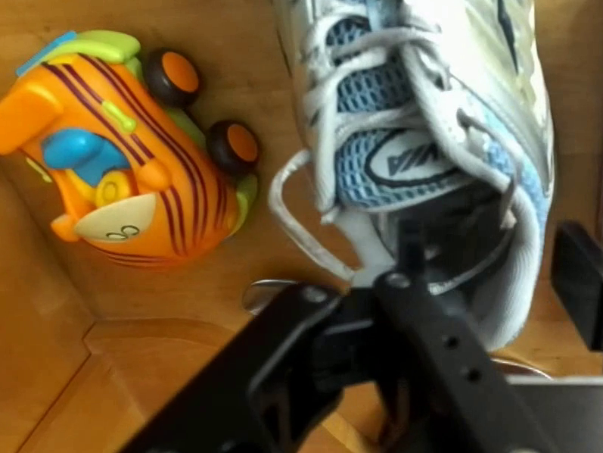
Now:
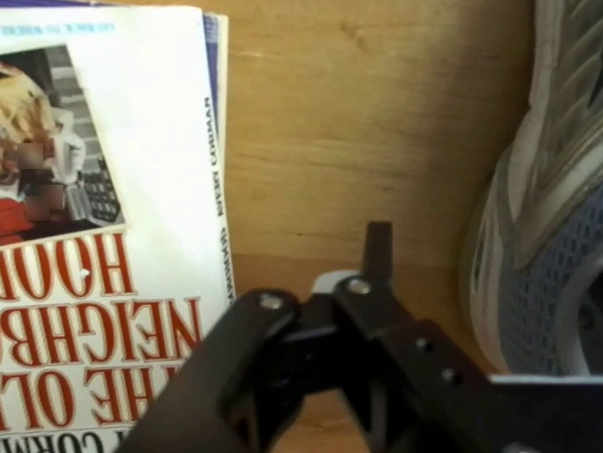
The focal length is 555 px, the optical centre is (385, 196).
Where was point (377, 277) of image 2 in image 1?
on the gripper
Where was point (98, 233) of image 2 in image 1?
out of view
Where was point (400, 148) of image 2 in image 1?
out of view
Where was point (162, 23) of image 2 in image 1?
out of view
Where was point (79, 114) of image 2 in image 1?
out of view
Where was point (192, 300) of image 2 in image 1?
out of view
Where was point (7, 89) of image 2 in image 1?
out of view
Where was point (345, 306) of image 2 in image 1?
on the gripper
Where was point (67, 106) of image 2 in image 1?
out of view
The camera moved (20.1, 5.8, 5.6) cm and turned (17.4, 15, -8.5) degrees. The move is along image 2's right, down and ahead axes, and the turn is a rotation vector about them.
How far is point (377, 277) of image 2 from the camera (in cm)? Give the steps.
Same point in image 1: it moves with the camera, so can't triangulate
Depth: about 13.0 cm
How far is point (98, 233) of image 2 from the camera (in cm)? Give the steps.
Same point in image 1: out of view, so can't triangulate
Depth: about 17.7 cm
